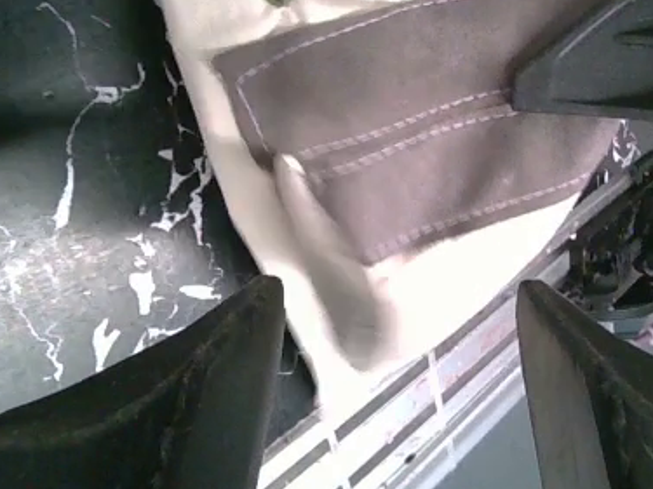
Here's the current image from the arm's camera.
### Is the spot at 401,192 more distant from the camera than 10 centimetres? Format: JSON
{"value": true}

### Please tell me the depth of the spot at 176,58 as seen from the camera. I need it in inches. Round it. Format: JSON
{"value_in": 8}

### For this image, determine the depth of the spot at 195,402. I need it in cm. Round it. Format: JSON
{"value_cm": 9}

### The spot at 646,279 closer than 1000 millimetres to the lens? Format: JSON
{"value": true}

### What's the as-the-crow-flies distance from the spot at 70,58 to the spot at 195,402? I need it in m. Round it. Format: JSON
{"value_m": 0.13}

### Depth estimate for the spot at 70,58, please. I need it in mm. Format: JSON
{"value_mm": 185}

